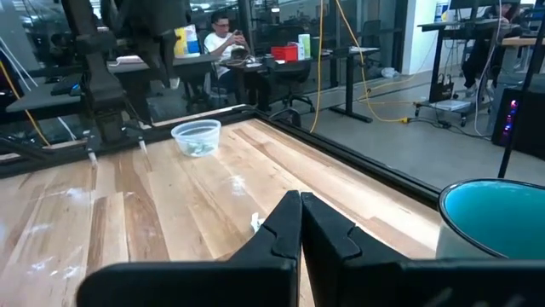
Prompt: How far should the hand move laterally to line up with the teal mug near (490, 208)? Report lengths in inches. Number only. Positive means right.
Response: 7

Prompt: Along the direction of approach, how far does the teal mug near (490, 208) lie ahead of the tips? Report lengths in inches. Number only.
Response: 4

